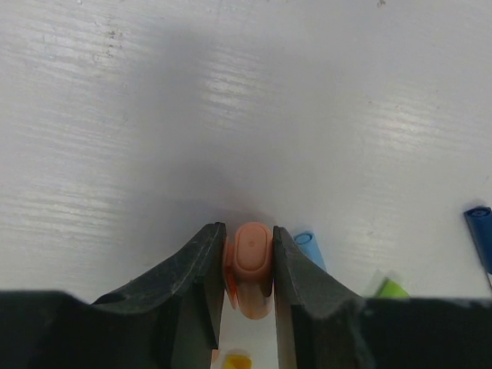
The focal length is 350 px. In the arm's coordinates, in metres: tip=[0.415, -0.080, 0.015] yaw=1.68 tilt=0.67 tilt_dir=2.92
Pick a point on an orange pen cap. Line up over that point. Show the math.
Orange pen cap: pixel (253, 255)
Where the gripper would land: (249, 231)
Offset right in the picture: about -0.004 m
Offset up in the picture: about 0.002 m
Picture right, in the arm's axes = (cos(yaw), sin(yaw)) = (cos(1.68), sin(1.68)) = (-0.109, 0.994)
Picture up, in the arm's axes = (-sin(yaw), cos(yaw)) = (-0.994, -0.109)
Move = offset right * picture right + offset up * picture up = -0.004 * (-0.109, 0.994) + 0.002 * (-0.994, -0.109) = (-0.002, -0.004) m
New position = tip + move = (0.415, -0.080) + (-0.002, -0.004) = (0.413, -0.084) m
Distance to move = sqrt((-0.002)^2 + (-0.004)^2) = 0.004 m
Lined up before the move (within 0.02 m)? 0.004 < 0.02, so yes
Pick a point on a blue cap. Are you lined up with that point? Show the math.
Blue cap: pixel (309, 242)
Where the gripper would land: (249, 231)
Offset right in the picture: about 0.026 m
Offset up in the picture: about -0.007 m
Picture right, in the arm's axes = (cos(yaw), sin(yaw)) = (cos(1.68), sin(1.68)) = (-0.109, 0.994)
Picture up, in the arm's axes = (-sin(yaw), cos(yaw)) = (-0.994, -0.109)
Move = offset right * picture right + offset up * picture up = 0.026 * (-0.109, 0.994) + (-0.007) * (-0.994, -0.109) = (0.004, 0.027) m
New position = tip + move = (0.415, -0.080) + (0.004, 0.027) = (0.419, -0.053) m
Distance to move = sqrt(0.004^2 + 0.027^2) = 0.027 m
Lined up (within 0.02 m)? 0.027 >= 0.02, so no
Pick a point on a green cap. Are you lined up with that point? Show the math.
Green cap: pixel (390, 289)
Where the gripper would land: (249, 231)
Offset right in the picture: about 0.071 m
Offset up in the picture: about -0.038 m
Picture right, in the arm's axes = (cos(yaw), sin(yaw)) = (cos(1.68), sin(1.68)) = (-0.109, 0.994)
Picture up, in the arm's axes = (-sin(yaw), cos(yaw)) = (-0.994, -0.109)
Move = offset right * picture right + offset up * picture up = 0.071 * (-0.109, 0.994) + (-0.038) * (-0.994, -0.109) = (0.030, 0.075) m
New position = tip + move = (0.415, -0.080) + (0.030, 0.075) = (0.445, -0.005) m
Distance to move = sqrt(0.030^2 + 0.075^2) = 0.081 m
Lined up (within 0.02 m)? 0.081 >= 0.02, so no
